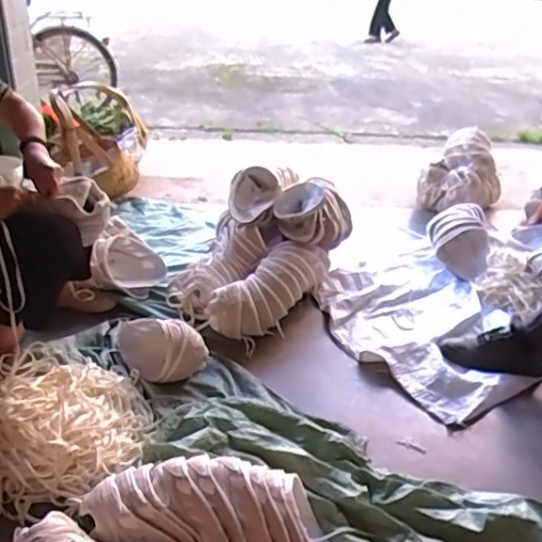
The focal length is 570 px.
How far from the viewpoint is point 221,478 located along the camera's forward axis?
3.242 feet

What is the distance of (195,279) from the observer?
5.333 ft

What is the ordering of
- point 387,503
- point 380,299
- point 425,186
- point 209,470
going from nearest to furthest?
point 209,470
point 387,503
point 380,299
point 425,186

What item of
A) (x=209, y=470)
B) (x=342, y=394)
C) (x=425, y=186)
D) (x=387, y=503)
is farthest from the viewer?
(x=425, y=186)

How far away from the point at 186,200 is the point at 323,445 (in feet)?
4.673

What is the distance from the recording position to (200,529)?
95.6cm

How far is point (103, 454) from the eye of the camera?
1124 millimetres

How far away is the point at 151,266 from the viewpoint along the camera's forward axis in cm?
173.8

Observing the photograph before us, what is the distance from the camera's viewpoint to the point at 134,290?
1.679 m

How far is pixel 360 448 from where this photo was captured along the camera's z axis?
127.7cm

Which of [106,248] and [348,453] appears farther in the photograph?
[106,248]

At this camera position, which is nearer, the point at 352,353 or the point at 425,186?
the point at 352,353

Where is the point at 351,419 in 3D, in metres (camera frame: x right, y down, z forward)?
(0.198, 0.365, 1.393)

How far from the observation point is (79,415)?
1135 mm

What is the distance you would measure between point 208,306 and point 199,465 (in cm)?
57.3

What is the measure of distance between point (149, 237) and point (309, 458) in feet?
3.797

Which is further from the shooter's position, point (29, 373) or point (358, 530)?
point (29, 373)

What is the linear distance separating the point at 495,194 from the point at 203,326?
1.564 m

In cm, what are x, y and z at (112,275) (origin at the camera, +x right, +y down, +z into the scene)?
(-46.3, 1.3, 163.8)

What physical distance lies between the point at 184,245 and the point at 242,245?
0.381m

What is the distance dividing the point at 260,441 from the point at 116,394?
355 millimetres

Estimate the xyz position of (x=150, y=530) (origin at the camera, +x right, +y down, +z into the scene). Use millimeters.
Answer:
(-209, 449, 955)

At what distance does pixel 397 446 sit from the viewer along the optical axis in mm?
1333
